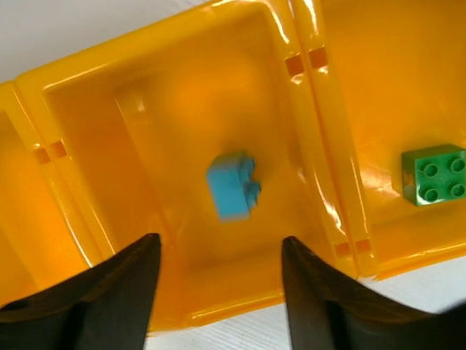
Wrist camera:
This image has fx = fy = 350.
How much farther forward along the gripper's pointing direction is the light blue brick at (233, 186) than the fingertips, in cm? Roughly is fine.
Around 5 centimeters

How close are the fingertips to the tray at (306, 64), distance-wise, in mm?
Around 81 millimeters

